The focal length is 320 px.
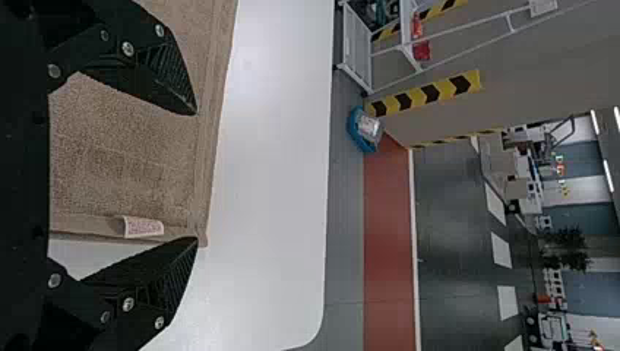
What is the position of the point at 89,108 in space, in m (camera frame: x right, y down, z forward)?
(-0.168, -0.049, 0.235)

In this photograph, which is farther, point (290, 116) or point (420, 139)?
point (420, 139)

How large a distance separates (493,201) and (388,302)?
511.4cm

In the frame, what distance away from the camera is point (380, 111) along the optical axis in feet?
7.654

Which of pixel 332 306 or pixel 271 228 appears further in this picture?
pixel 332 306

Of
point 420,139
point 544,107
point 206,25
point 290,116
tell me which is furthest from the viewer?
point 420,139

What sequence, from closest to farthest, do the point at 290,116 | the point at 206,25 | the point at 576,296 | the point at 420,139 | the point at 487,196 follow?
1. the point at 206,25
2. the point at 290,116
3. the point at 420,139
4. the point at 487,196
5. the point at 576,296

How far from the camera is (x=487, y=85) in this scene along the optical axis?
76.02 inches

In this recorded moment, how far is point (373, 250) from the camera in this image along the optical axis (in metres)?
2.208

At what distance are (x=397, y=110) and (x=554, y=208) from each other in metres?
12.336

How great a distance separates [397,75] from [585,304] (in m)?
13.432

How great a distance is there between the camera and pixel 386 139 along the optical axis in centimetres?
266.1

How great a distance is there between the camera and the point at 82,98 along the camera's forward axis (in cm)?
23.2

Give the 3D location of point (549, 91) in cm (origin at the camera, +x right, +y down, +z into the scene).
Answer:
(145.4, -51.4, 195.2)

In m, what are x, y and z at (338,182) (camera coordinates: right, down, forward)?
(0.147, 0.049, 1.979)

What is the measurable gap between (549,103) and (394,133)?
1062mm

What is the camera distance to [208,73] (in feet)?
1.075

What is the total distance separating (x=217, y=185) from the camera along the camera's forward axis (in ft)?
1.065

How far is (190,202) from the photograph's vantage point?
0.287 meters

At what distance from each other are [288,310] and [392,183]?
92.27 inches

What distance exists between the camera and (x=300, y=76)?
1.518ft

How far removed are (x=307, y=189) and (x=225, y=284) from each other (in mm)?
169

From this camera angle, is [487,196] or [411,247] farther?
[487,196]
